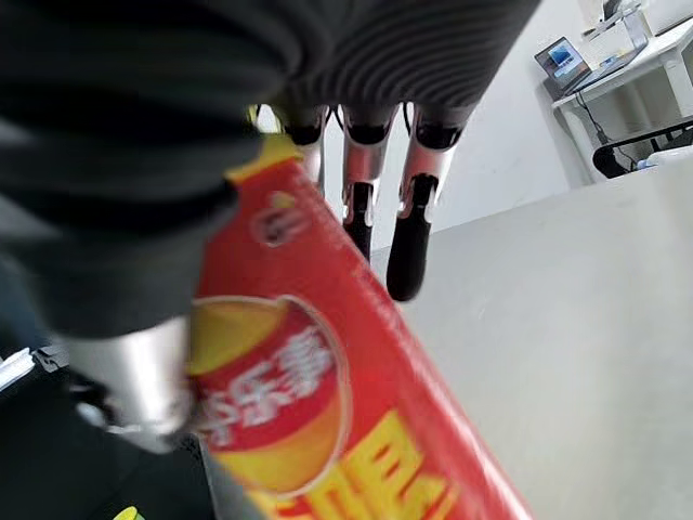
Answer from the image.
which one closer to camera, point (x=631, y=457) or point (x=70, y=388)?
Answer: point (x=70, y=388)
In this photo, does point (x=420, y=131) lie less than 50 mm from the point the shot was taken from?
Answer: No.
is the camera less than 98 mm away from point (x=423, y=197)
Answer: No.
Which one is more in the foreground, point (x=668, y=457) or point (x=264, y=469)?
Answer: point (x=264, y=469)
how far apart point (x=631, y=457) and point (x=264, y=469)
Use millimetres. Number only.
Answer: 211
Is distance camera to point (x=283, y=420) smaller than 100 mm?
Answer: Yes.
